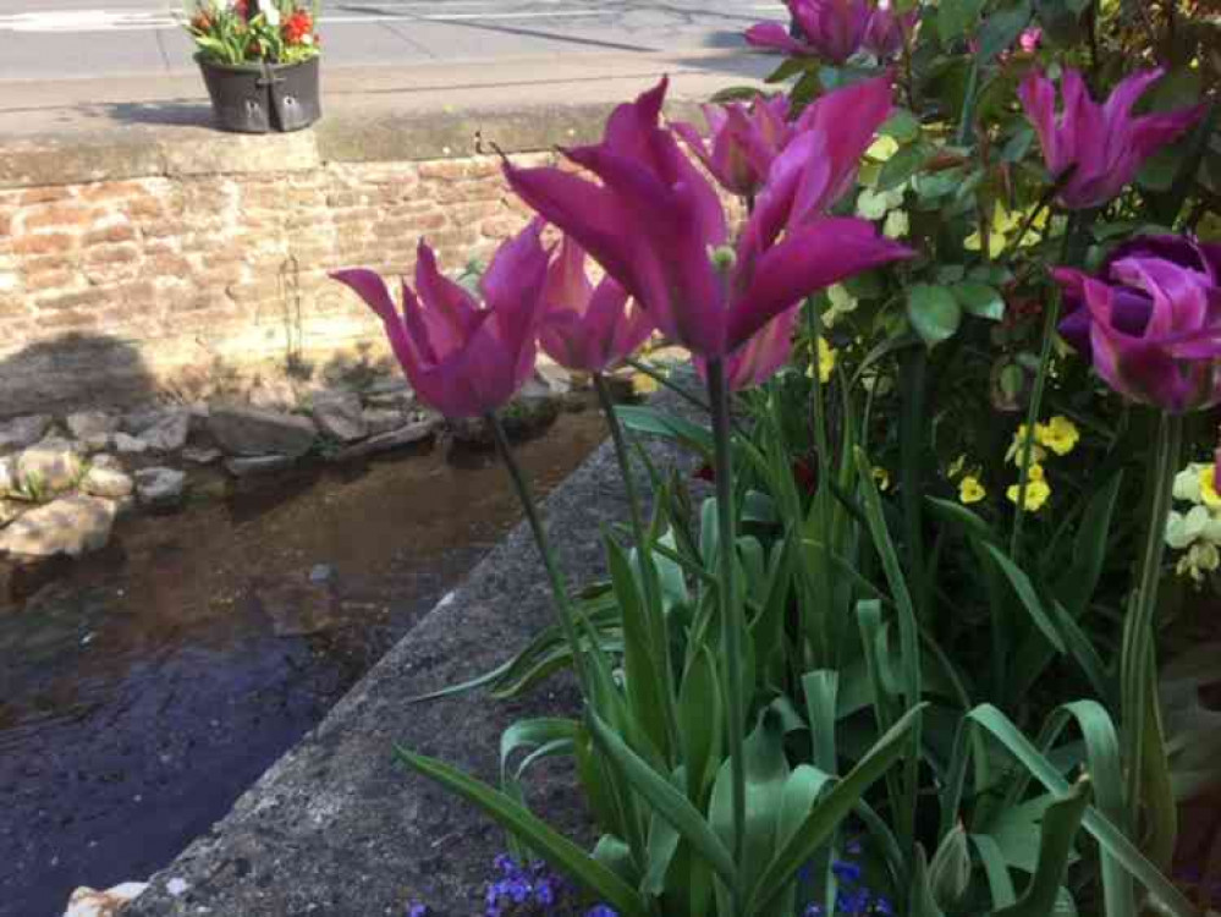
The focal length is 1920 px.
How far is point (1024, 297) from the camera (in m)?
0.832
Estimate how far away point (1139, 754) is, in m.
0.726
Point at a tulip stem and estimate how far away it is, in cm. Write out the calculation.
Location: (727, 594)
Edge pixels: (718, 360), (737, 912)
Apparent size = sqrt((737 - 718)^2 + (912 - 360)^2) = 552 px
Real size ≈ 19.8 cm
Distance = focal length * real size / apparent size = 1920 * 19.8 / 552 = 68.9 cm
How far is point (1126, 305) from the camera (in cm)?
69.7
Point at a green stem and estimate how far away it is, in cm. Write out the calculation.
Location: (1145, 608)
Edge pixels: (1131, 806), (1167, 413)
Apparent size = sqrt((1167 - 1131)^2 + (806 - 413)^2) = 395 px
Real size ≈ 14.6 cm
Distance = focal length * real size / apparent size = 1920 * 14.6 / 395 = 71.0 cm
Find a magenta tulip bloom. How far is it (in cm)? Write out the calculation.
Location: (688, 237)
Edge pixels: (505, 164), (908, 256)
Apparent size = sqrt((908 - 505)^2 + (256 - 164)^2) = 413 px
Real size ≈ 13.7 cm
Distance = focal length * real size / apparent size = 1920 * 13.7 / 413 = 63.7 cm
